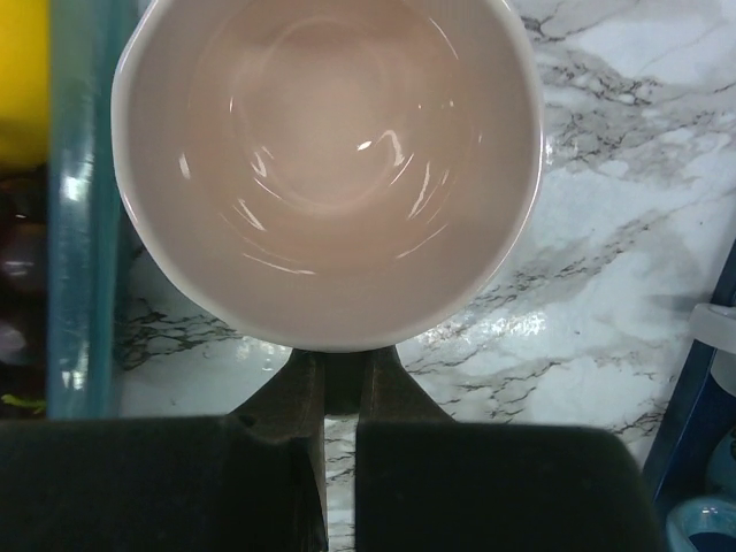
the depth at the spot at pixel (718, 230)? Somewhere near 8.2 inches.
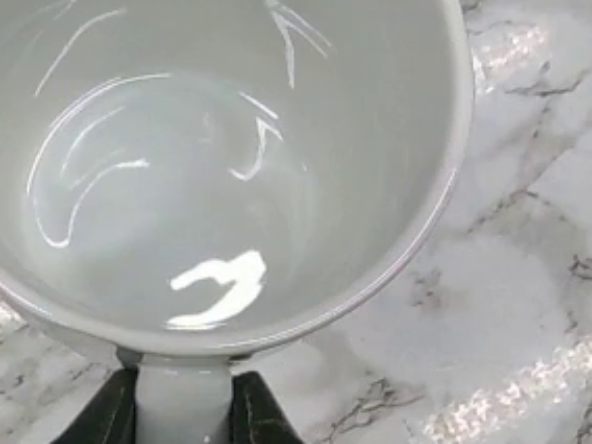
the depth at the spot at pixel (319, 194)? Somewhere near 6.4 inches.
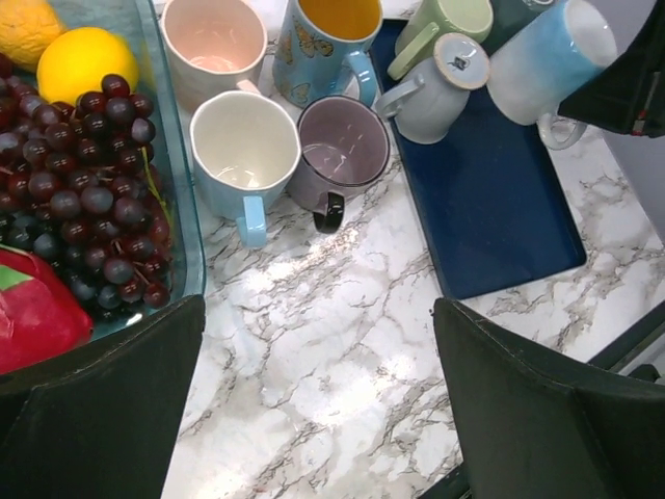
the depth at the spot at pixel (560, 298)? Somewhere near 20.0 inches.
